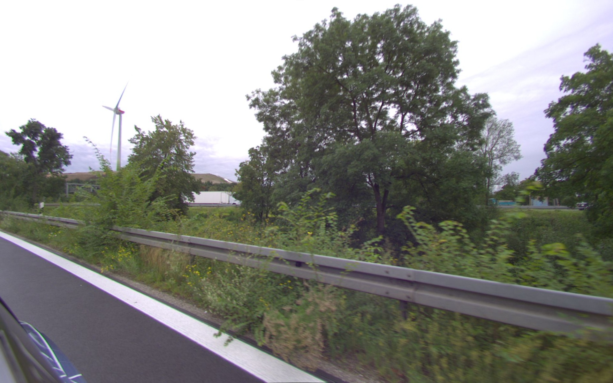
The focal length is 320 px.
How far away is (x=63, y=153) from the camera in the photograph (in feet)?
123

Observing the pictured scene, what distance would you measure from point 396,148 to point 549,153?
10192 millimetres

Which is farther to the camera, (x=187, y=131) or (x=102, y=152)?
(x=187, y=131)

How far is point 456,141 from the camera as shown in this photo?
14498 mm

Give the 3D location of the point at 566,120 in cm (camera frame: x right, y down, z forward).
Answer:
(1227, -315, 1477)

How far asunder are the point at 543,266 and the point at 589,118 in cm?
1147

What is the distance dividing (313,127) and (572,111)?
521 inches

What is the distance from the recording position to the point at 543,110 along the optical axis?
17.4 m

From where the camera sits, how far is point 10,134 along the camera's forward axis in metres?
36.4

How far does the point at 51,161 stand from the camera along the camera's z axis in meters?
38.8

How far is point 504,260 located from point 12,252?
2831 cm

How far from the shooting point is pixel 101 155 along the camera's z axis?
803 centimetres

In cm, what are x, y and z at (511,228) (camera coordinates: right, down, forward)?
(164, 29, 250)

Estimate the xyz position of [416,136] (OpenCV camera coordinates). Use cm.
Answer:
(541, -249, 1508)

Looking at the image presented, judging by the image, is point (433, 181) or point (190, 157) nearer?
point (433, 181)

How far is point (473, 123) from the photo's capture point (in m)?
16.8

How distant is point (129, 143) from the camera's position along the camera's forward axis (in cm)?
3164

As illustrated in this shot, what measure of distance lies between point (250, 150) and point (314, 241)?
29333mm

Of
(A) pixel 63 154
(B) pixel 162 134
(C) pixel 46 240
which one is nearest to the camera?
(C) pixel 46 240

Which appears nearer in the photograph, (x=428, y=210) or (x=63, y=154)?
(x=428, y=210)

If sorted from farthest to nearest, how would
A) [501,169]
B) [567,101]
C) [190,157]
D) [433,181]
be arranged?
[190,157] > [567,101] > [433,181] > [501,169]

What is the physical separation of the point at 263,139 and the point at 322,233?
1179cm

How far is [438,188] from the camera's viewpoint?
16246 mm
